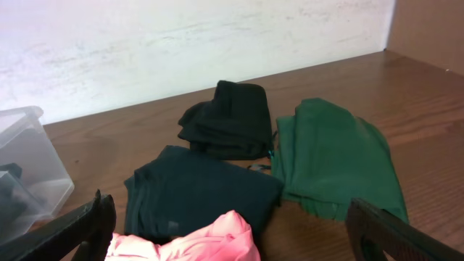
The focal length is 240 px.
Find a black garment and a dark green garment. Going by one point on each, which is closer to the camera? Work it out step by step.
Black garment: at (226, 130), depth ≈ 34.3 cm
Dark green garment: at (332, 166), depth ≈ 26.2 cm
Comparison: 26.2 < 34.3
Closer: dark green garment
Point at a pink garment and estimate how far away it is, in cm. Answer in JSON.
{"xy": [221, 241], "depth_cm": 20.6}
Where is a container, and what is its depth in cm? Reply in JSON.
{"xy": [36, 182], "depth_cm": 32.9}
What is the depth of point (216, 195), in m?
0.28
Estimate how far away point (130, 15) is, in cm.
51.4
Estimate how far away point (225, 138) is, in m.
0.34
